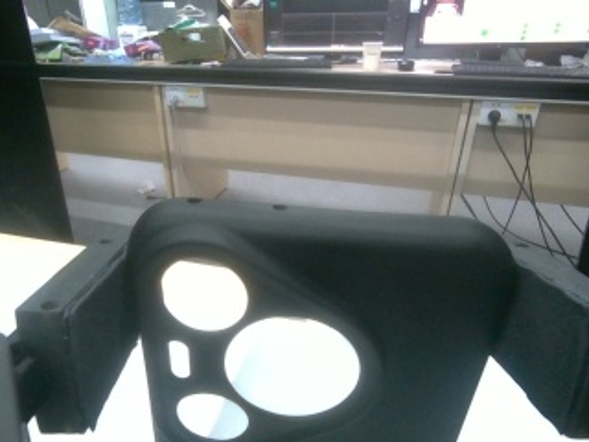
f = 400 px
Judging by depth only, is the phone case @ (392,304) nearer to the viewer than the point at (519,214)? True or false? -> True
The point at (556,166) is how far from the phone case @ (392,304) in meters? -> ~1.62 m
checking depth order, the point at (146,175) or the point at (264,37) nearer the camera? -> The point at (264,37)
Report the depth value at the point at (588,420). Use meters. -> ~0.07 m
Please compute the straight-line distance between the point at (264,37) and the point at (146,175). Use meters. -> ~1.18 m
dist the point at (588,420) to the point at (525,275) in meters? -> ~0.03 m
